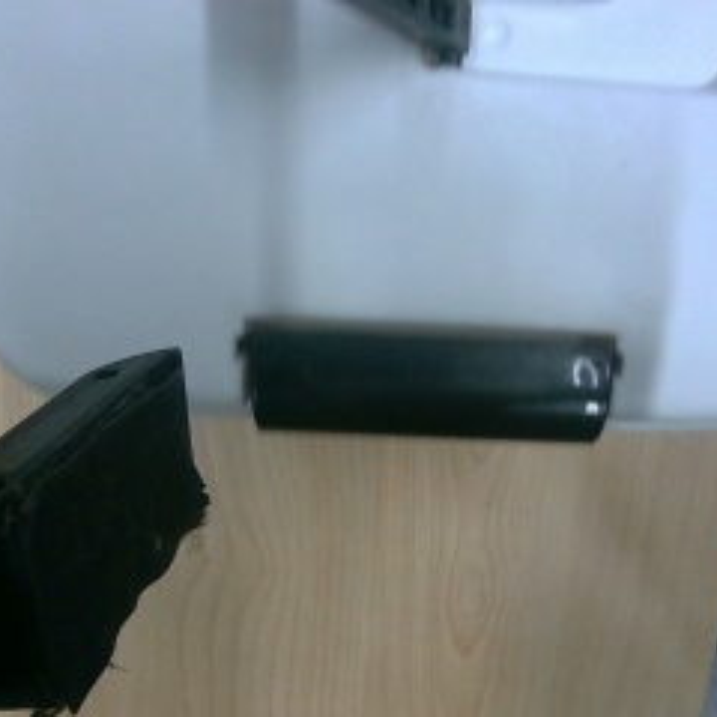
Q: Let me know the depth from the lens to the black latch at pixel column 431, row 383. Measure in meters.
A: 0.120 m
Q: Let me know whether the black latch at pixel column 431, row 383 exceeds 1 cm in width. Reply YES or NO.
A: YES
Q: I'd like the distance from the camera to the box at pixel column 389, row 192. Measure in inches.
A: 4.5 in
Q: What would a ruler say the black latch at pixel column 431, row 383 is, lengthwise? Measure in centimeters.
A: 6.9 cm
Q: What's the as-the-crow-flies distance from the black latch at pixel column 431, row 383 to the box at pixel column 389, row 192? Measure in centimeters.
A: 3.5 cm
